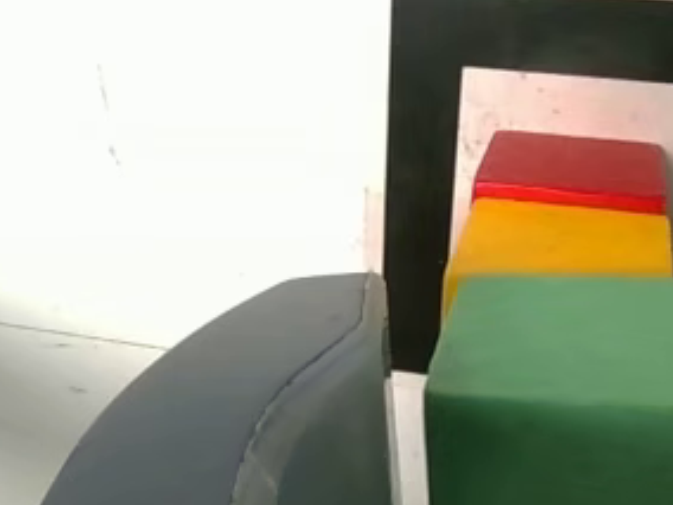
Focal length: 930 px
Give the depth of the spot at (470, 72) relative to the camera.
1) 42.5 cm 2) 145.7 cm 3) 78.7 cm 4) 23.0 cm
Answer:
4
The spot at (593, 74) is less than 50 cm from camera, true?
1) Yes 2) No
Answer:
1
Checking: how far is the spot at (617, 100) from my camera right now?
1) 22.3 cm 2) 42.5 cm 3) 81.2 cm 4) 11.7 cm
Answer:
1
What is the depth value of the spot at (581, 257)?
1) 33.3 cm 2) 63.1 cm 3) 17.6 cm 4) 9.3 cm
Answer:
3
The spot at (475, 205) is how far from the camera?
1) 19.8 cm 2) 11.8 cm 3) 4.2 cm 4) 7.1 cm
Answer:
1
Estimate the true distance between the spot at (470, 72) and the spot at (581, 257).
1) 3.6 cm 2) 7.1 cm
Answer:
2
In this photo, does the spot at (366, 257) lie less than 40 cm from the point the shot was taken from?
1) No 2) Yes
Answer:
2
